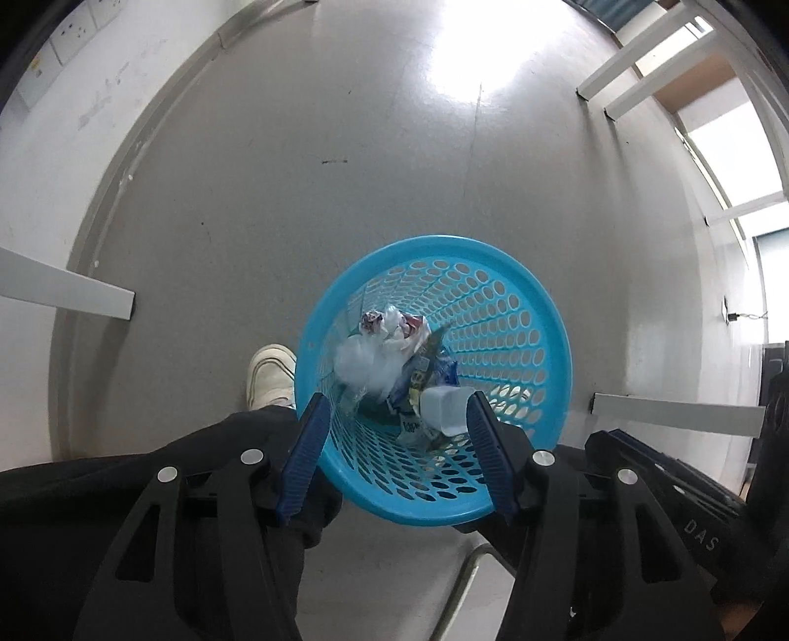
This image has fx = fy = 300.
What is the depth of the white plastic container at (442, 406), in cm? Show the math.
Physical size ≈ 6.5 cm
Edge pixels: (446, 436), (448, 386)
Size in the image = √((448 - 446)² + (436 - 386)²) = 50 px
Depth = focal length × physical size / size in the image = 300 × 6.5 / 50 = 39.0 cm
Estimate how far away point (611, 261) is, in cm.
63.9
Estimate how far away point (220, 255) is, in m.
0.433
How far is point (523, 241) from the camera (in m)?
0.571
